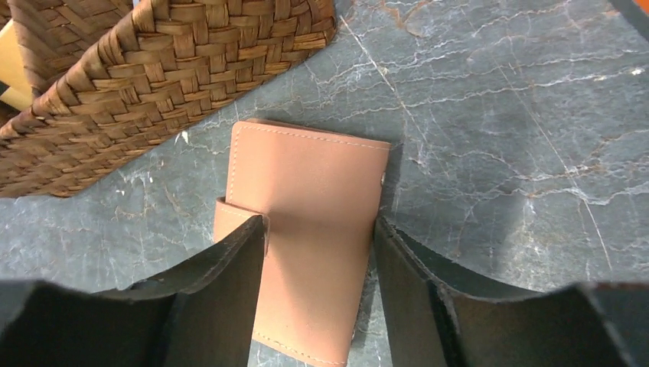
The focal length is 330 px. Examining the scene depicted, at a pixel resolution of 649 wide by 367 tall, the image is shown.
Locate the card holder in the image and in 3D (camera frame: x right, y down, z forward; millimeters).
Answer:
[310,176], at (-5, -4, 142)

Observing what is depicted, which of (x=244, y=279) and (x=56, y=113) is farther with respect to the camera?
(x=56, y=113)

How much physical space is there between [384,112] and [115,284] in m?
0.228

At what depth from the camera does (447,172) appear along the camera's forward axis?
14.0cm

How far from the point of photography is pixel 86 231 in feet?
0.831

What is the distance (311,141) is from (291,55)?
46mm

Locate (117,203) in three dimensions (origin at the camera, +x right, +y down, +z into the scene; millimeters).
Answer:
(-147, 14, 236)

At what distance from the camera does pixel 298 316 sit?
152mm

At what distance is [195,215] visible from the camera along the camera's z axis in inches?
7.99

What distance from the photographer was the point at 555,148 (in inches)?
4.85

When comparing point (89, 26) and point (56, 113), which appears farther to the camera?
point (89, 26)

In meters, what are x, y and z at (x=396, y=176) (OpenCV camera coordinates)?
(0.033, -0.004, 0.149)

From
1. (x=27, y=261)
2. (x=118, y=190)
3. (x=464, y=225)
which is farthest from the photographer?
(x=27, y=261)

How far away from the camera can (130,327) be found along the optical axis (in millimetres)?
49

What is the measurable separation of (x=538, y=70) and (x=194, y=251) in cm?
19.9

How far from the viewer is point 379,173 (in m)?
0.138

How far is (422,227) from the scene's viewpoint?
0.145m

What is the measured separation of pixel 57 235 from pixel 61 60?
0.191 meters
